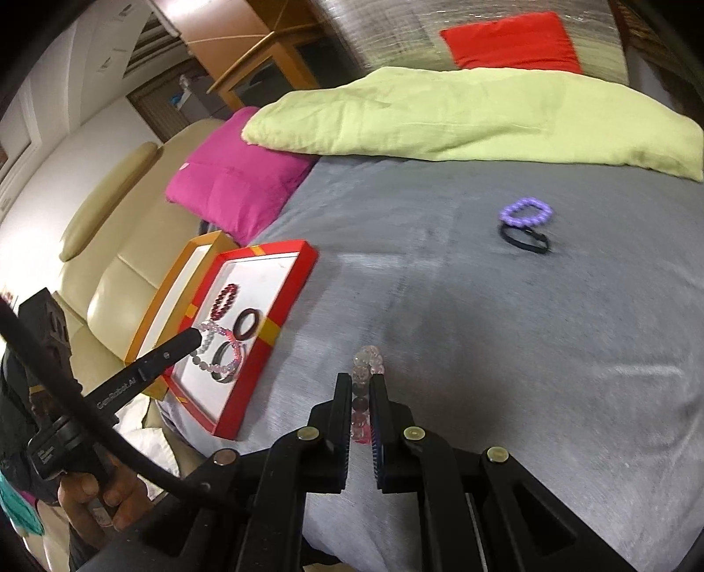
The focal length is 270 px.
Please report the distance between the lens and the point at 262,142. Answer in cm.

45.1 centimeters

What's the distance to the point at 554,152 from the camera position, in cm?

25.4 centimeters

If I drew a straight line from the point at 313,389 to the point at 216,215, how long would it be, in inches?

18.2 inches

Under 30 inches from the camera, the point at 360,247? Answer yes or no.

yes

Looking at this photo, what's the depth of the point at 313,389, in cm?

24.7 centimeters

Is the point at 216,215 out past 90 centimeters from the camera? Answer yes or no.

no

